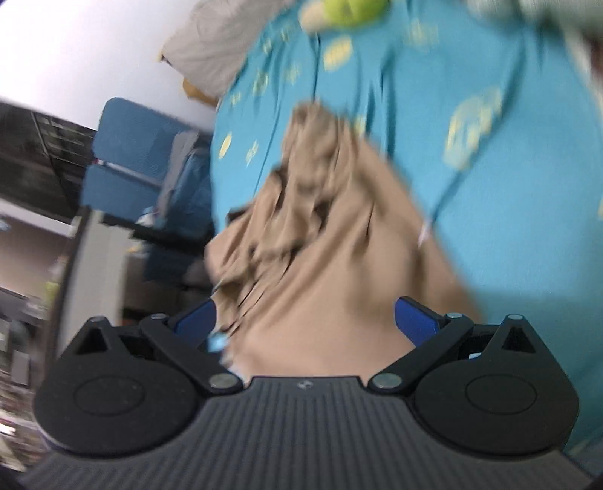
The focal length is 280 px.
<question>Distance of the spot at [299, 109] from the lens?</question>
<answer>36.0 centimetres</answer>
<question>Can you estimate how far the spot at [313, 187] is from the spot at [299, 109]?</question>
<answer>14.6 centimetres</answer>
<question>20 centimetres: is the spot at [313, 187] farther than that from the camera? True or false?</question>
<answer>true</answer>
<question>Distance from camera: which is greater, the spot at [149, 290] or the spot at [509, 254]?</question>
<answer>the spot at [149, 290]</answer>
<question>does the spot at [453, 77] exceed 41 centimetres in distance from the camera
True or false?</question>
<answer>false</answer>
